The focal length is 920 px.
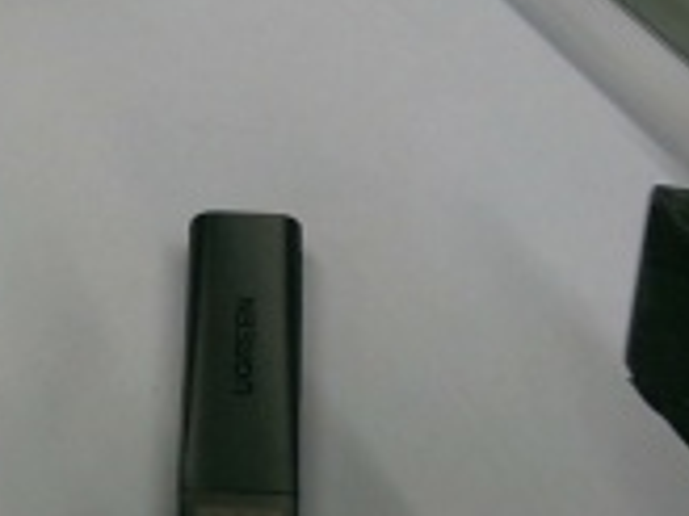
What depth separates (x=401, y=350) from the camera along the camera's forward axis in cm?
15.0

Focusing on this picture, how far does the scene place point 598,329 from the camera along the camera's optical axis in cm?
15.8

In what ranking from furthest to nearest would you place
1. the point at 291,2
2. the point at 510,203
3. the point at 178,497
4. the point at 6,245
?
the point at 291,2
the point at 510,203
the point at 6,245
the point at 178,497

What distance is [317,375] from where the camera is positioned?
0.478 feet

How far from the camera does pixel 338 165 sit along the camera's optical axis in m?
0.169

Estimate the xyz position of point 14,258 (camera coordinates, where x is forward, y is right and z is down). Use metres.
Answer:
(0.148, -0.055, 0.000)

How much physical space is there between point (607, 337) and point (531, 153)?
0.127 feet

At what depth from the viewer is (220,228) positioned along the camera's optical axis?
0.145 metres

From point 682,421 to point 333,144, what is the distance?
91 millimetres

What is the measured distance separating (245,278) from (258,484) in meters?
0.032

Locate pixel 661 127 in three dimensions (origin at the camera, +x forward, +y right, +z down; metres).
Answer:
(0.185, 0.061, -0.026)

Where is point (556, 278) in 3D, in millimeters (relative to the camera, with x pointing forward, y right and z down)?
(162, 35, 3)

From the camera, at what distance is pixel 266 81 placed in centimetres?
17.7

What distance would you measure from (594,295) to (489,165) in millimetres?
30

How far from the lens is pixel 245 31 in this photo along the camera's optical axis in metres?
0.184

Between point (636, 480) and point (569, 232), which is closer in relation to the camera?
point (636, 480)

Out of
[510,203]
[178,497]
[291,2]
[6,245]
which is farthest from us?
[291,2]

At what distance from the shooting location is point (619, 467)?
0.146 meters

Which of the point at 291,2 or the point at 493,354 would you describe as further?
the point at 291,2

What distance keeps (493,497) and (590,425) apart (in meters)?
0.020

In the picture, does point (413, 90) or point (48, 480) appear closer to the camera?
point (48, 480)

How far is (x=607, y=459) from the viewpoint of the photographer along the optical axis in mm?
146

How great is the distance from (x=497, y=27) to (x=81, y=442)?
120 mm
